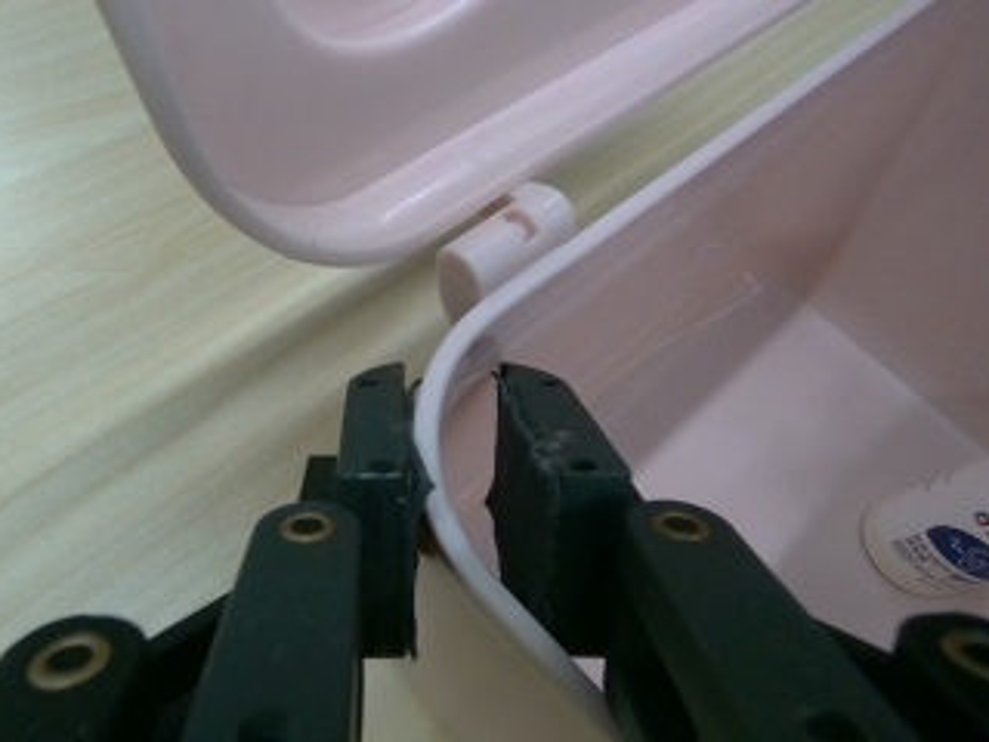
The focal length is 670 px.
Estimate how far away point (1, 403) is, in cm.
20.8
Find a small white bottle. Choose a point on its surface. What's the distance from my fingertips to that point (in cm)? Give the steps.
Where the fingertips would meet: pixel (455, 416), depth ≈ 11.4 cm
Small white bottle: pixel (959, 533), depth ≈ 18.0 cm
Forward = object depth − fingertip depth = 18.0 − 11.4 = 6.6 cm
Right of the fingertips ≈ 14.2 cm
Down from the fingertips ≈ 3.6 cm
Total distance = √(forward² + right² + down²) = √(6.6² + 14.2² + 3.6²) = 16.1 cm
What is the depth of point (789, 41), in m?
0.346
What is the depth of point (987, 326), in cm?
21.3
